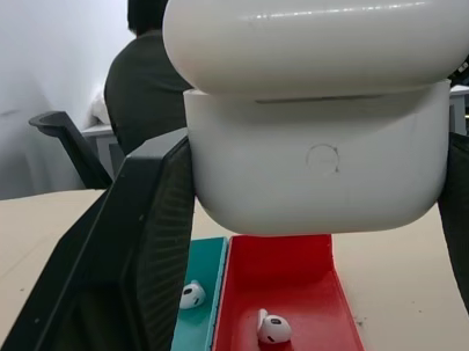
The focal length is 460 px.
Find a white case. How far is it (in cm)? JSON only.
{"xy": [317, 114], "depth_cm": 8.5}
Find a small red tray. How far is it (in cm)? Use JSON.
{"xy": [314, 299], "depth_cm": 33.0}
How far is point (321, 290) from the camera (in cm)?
34.1
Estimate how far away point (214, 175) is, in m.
0.09
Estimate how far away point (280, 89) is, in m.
0.08
